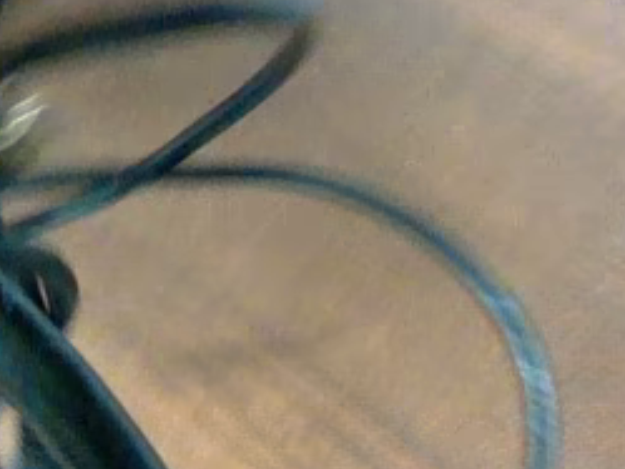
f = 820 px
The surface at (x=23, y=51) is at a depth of 49 cm.
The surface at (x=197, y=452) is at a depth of 39 cm.
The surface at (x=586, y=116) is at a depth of 48 cm.
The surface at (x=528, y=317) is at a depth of 42 cm.
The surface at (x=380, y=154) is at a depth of 46 cm.
